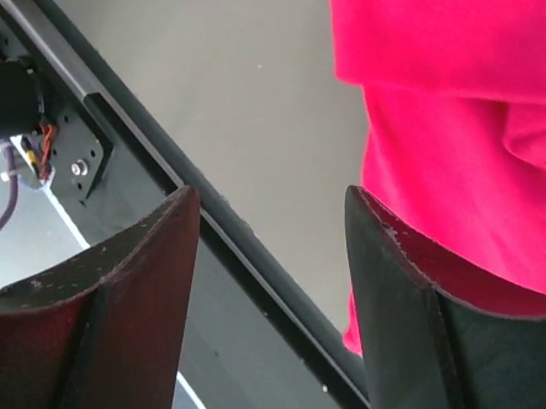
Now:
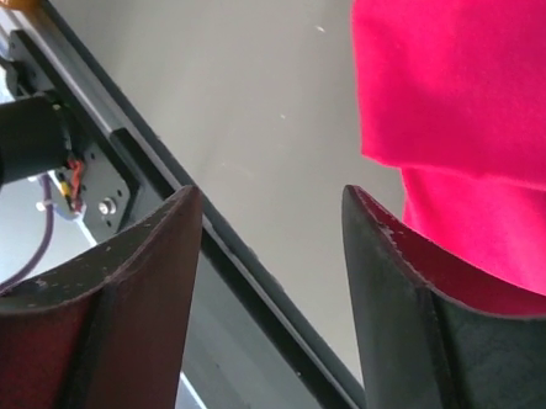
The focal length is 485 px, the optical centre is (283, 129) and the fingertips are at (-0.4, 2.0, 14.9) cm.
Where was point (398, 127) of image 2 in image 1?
[367, 52]
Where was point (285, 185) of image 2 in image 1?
[260, 130]
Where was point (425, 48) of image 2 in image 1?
out of view
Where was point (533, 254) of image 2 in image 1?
[473, 160]
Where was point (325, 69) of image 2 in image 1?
[300, 20]
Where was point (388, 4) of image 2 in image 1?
out of view
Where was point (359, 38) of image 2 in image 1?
out of view
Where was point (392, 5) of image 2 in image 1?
out of view
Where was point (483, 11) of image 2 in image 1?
out of view
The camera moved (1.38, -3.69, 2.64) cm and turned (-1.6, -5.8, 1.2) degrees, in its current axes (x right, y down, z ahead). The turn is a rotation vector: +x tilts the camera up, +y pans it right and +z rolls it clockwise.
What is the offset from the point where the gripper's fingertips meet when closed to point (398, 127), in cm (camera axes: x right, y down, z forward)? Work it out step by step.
Match in image 1: (367, 52)
Lens distortion: small
Corrected for the turn = (367, 52) rotated by (1.6, 5.8, -1.2) degrees = (417, 34)
Parallax in y = 34 − 127 = -93 px
Pixels from centre = 34 − 129 = -95 px
Depth = (focal length × move down − pixels from centre × move ahead) / parallax = (485 × (-3.69) − (-95) × 2.64) / (-93) = (-1789.65 − (-250.8)) / (-93) = -1538.85 / (-93) = 16.5 cm
Right of the camera = (x − centre x) × depth / focal length = (398 − 283) × 16.5 / 485 = 3.9 cm
Down from the camera = (y − centre y) × depth / focal length = (127 − 129) × 16.5 / 485 = -0.1 cm
From the fingertips = (right, down, depth) − fingertips = (3.9, -0.1, 16.5) − (-0.4, 2.0, 14.9) = (4.3, -2.1, 1.6) cm
If I closed now, would that point be between the fingertips? no
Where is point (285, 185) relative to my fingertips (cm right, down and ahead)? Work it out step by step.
Match in image 1: (260, 130)
Lens distortion: small
Corrected for the turn = (260, 130) rotated by (1.6, 5.8, -1.2) degrees = (309, 116)
Parallax in y = 116 − 185 = -69 px
Pixels from centre = 116 − 129 = -13 px
Depth = (focal length × move down − pixels from centre × move ahead) / parallax = (485 × (-3.69) − (-13) × 2.64) / (-69) = (-1789.65 − (-34.32)) / (-69) = -1755.33 / (-69) = 25.4 cm
Right of the camera = (x − centre x) × depth / focal length = (285 − 283) × 25.4 / 485 = 0.1 cm
Down from the camera = (y − centre y) × depth / focal length = (185 − 129) × 25.4 / 485 = 2.9 cm
From the fingertips = (right, down, depth) − fingertips = (0.1, 2.9, 25.4) − (-0.4, 2.0, 14.9) = (0.5, 0.9, 10.5) cm
If I closed now, would that point be between the fingertips? no
